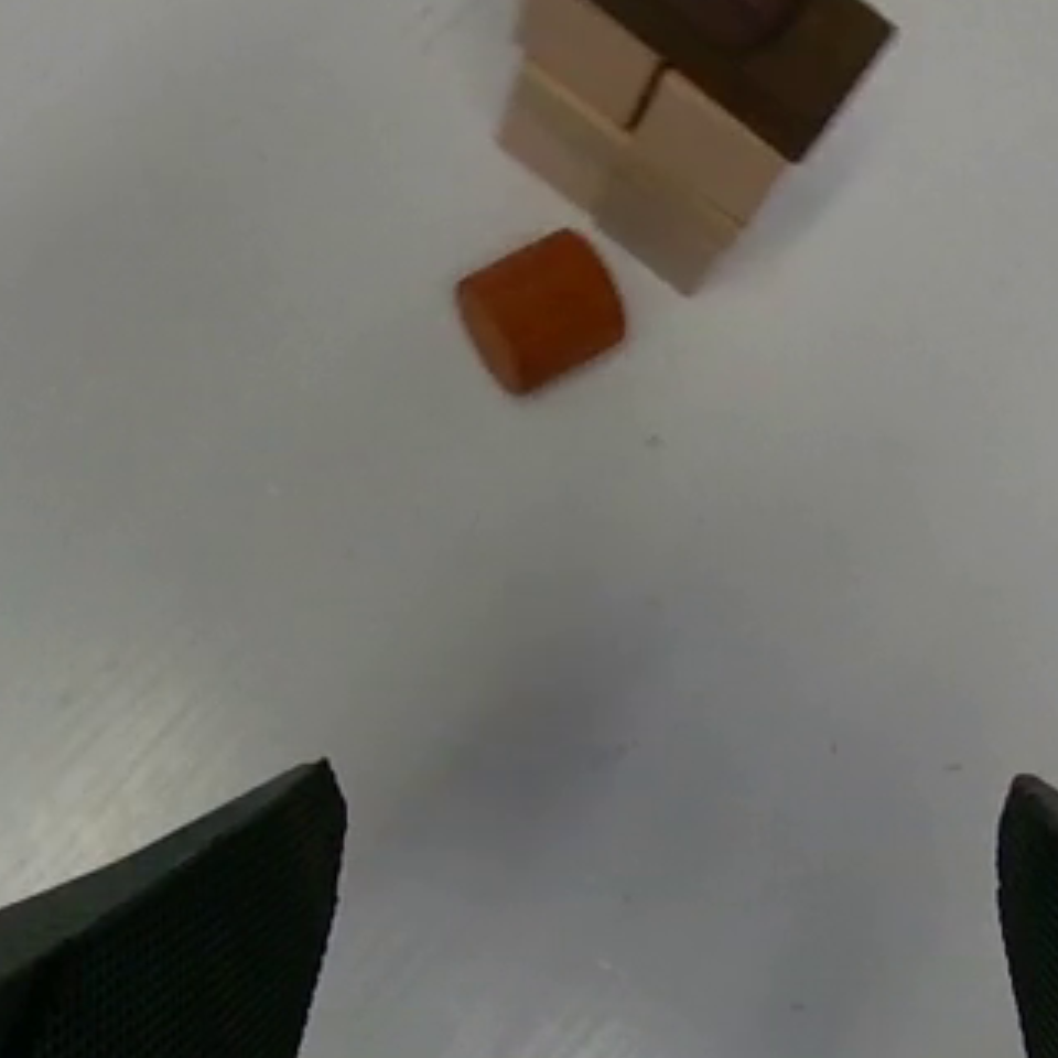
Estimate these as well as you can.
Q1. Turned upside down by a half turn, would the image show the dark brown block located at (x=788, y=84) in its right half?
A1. No.

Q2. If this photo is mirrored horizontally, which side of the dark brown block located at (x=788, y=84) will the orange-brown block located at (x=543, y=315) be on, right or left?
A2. Right.

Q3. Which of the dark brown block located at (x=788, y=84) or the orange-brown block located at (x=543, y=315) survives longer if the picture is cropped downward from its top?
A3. The orange-brown block.

